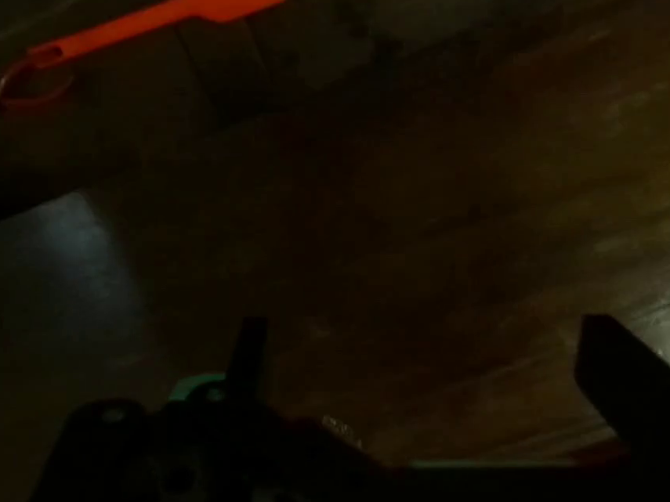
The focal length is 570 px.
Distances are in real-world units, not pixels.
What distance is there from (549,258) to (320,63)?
0.313 metres

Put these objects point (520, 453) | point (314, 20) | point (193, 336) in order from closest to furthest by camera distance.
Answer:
point (520, 453) < point (193, 336) < point (314, 20)

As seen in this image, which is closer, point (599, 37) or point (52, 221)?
point (599, 37)

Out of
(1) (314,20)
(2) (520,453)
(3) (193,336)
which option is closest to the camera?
(2) (520,453)

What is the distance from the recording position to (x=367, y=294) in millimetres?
462

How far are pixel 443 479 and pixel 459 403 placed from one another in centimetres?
36.8

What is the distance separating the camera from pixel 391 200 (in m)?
0.468

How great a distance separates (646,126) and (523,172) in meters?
0.095

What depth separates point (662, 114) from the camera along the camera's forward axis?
445mm

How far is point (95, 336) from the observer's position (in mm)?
496

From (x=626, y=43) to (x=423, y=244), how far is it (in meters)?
0.220

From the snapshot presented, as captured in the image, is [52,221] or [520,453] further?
[52,221]

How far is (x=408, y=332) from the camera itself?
0.454 meters

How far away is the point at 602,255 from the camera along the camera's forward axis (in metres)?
0.440

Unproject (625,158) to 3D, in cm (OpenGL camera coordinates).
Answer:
(22.1, 7.0, -44.6)

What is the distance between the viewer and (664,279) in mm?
432

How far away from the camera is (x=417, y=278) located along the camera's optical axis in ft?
1.504

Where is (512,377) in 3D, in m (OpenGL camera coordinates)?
(0.135, -0.096, -0.438)

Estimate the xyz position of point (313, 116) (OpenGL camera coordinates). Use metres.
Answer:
(-0.018, 0.113, -0.486)

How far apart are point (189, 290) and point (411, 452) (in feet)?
0.736

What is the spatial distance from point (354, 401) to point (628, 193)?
10.34 inches

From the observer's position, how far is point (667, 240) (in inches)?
17.12
